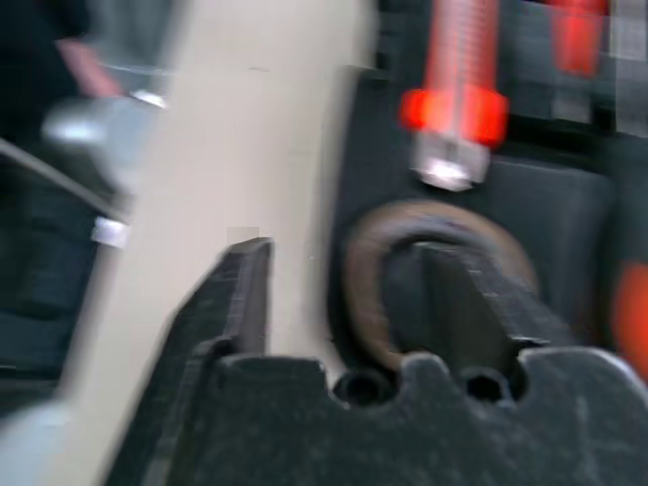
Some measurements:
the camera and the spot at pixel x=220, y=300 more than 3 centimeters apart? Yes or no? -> yes
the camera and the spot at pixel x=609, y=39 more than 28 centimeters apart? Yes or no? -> no
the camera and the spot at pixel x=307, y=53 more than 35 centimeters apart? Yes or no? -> no
